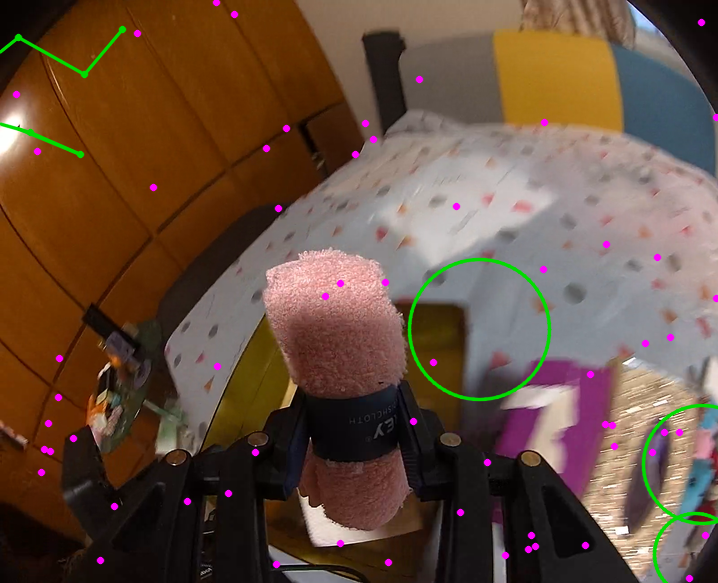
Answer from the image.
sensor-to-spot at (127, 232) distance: 28 inches
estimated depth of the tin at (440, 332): 12 inches
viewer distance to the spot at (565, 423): 4 inches
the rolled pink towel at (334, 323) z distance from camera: 4 inches
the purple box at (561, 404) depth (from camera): 4 inches
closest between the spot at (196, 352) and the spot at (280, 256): the spot at (196, 352)
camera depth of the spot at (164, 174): 29 inches
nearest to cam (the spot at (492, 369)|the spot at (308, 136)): the spot at (492, 369)
